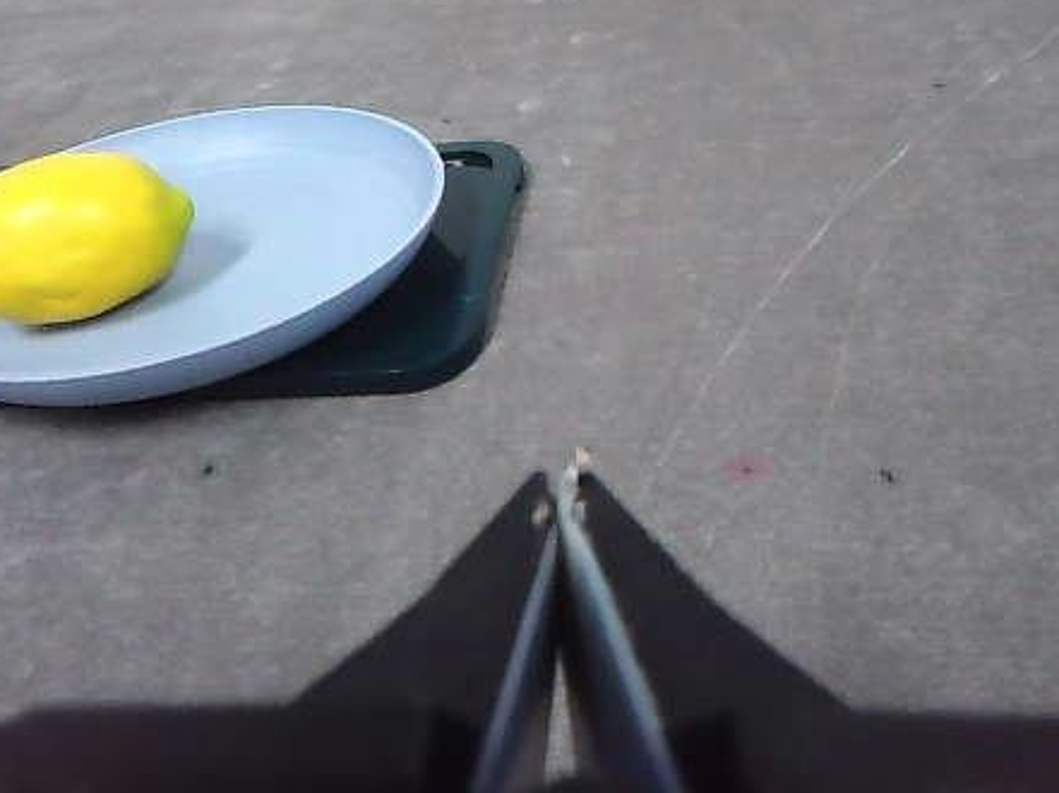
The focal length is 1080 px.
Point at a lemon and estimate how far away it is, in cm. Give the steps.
Location: (66, 234)
Opposite edges: (52, 157), (84, 317)
Size in the image = √((84 − 52)² + (317 − 157)²) = 163 px
True size ≈ 5.5 cm
Distance from the camera = focal length × true size ÷ size in the image = 1080 × 5.5 ÷ 163 = 36.4 cm
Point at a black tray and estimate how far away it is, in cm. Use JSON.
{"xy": [423, 330], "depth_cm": 36.3}
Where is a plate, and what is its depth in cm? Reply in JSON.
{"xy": [315, 198], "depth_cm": 43.7}
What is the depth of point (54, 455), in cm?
34.2
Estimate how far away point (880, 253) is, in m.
0.379
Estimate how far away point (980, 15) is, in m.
0.548
